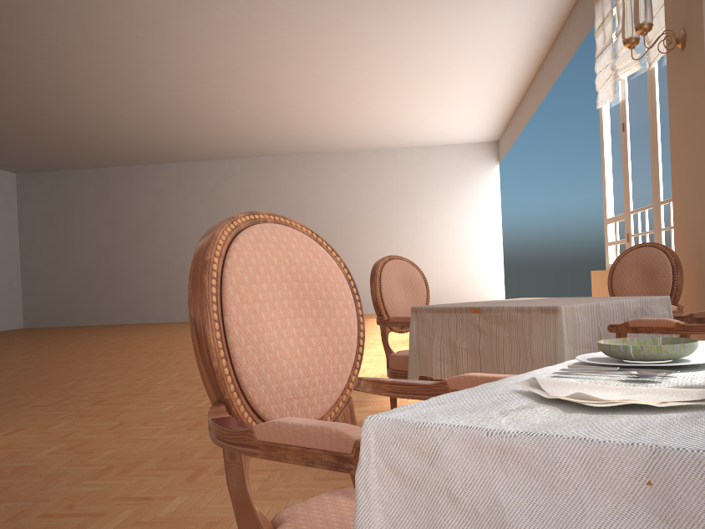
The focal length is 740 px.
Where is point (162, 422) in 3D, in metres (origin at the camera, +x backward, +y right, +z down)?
(-4.44, -1.15, 0.96)

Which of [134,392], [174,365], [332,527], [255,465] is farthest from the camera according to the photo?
[174,365]

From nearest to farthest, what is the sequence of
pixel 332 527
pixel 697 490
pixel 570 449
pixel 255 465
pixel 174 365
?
pixel 697 490, pixel 570 449, pixel 332 527, pixel 255 465, pixel 174 365

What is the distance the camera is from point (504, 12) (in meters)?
9.20

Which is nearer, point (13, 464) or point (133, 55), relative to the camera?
point (13, 464)

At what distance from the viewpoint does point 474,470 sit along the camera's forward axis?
0.58 meters

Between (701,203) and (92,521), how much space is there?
3097 millimetres

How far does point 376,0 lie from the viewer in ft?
28.2

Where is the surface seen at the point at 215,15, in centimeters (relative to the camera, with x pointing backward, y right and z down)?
(-877, -162, -292)

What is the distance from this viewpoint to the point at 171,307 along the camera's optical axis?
1856 centimetres

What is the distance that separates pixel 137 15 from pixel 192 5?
2.36 feet

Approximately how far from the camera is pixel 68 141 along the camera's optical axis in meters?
15.4

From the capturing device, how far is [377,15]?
9.07m

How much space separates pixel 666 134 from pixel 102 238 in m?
15.7

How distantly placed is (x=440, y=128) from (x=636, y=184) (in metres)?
9.80

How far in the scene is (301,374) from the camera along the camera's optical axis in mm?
1250

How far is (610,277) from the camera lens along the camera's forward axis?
12.9 ft

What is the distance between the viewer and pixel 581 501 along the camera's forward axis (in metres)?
0.53

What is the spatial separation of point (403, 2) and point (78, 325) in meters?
13.4

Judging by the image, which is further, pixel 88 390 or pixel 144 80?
pixel 144 80

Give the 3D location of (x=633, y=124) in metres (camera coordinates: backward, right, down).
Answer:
(-6.53, 2.43, -1.21)

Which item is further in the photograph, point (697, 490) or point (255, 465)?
point (255, 465)

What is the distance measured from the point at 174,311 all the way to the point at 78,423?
14292 millimetres
